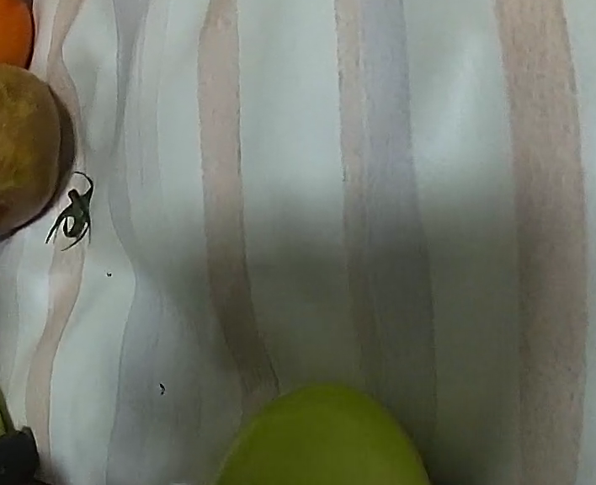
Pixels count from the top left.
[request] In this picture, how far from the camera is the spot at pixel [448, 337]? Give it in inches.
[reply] 3.8
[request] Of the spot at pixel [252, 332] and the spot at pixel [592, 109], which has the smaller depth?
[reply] spot at pixel [592, 109]
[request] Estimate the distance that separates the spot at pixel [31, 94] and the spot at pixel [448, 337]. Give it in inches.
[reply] 5.9
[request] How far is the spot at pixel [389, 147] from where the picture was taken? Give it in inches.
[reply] 4.0
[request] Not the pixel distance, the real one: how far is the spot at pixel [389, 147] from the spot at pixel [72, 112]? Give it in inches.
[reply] 4.5
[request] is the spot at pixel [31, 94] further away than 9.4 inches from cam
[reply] no
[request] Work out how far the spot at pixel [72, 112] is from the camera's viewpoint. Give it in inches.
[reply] 6.3
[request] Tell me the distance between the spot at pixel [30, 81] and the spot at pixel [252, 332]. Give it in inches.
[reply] 4.8
